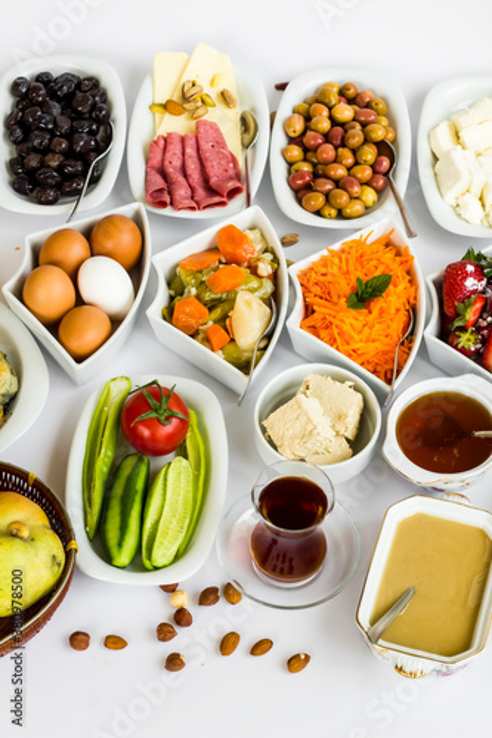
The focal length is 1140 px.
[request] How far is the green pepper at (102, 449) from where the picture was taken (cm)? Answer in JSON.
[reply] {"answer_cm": 95.5}
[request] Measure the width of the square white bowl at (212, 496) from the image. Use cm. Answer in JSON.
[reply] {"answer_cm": 13.3}
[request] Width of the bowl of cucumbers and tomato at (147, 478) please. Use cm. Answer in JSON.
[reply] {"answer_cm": 13.1}
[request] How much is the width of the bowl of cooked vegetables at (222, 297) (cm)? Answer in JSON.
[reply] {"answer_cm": 14.9}
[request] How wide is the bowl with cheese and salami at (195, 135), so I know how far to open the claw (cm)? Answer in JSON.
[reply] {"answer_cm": 13.9}
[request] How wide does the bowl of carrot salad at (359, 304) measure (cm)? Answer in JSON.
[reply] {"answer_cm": 12.9}
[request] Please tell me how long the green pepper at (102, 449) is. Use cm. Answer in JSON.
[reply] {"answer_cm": 13.8}
